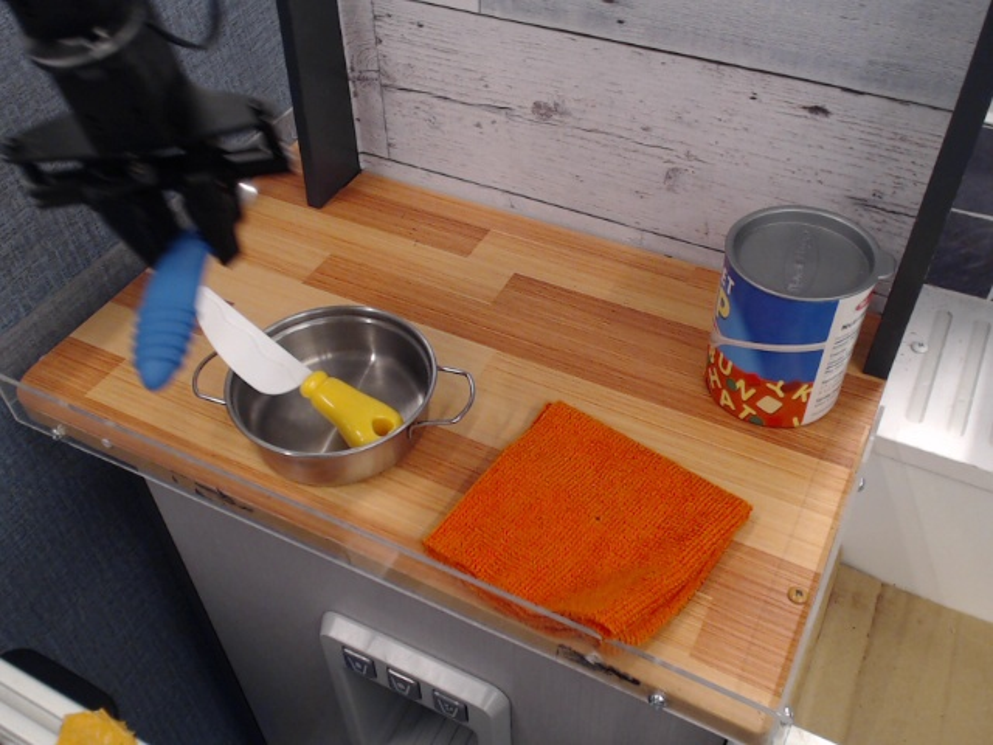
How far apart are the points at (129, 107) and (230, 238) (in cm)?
6.9
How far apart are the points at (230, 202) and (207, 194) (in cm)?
1.0
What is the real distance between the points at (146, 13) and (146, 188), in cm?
6.5
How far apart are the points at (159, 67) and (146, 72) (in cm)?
1.5
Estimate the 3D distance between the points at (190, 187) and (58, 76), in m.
0.059
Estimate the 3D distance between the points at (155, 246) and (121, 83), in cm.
7.9
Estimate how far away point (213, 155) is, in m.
0.354
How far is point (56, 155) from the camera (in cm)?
34.2
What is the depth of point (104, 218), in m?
0.362
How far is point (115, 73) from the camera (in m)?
0.313
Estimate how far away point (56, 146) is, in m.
0.345
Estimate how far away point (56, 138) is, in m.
0.347
